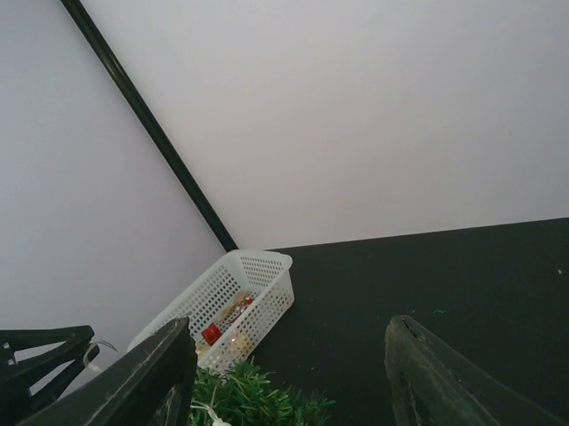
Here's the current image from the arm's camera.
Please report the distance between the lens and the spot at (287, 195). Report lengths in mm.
About 907 mm.
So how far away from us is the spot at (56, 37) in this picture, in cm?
About 82.6 cm.
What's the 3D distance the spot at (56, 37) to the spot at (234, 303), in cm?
About 77.5 cm.
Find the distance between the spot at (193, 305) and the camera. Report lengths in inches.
About 33.3 in.
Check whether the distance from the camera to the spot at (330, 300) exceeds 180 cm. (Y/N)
N.
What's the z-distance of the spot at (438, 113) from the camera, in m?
About 0.616 m.
